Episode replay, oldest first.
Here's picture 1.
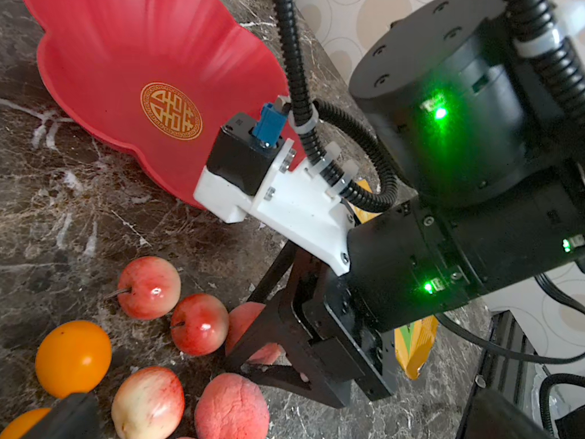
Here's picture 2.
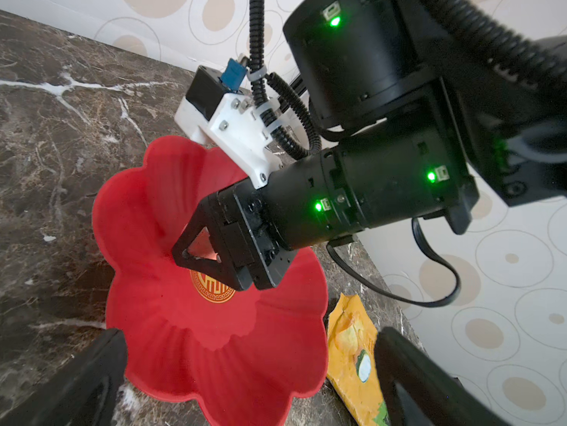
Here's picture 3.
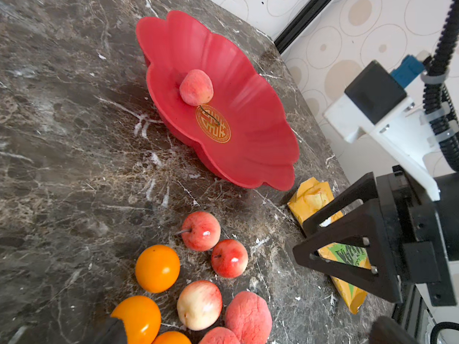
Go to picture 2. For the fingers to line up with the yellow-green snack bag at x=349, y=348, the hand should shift 0.129 meters to the right.
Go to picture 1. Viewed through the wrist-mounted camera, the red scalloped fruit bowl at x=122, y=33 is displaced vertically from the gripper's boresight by 0.054 meters up.
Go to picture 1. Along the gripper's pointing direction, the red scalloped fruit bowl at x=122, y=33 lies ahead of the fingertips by 0.305 meters.
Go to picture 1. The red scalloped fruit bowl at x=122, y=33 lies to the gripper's left.
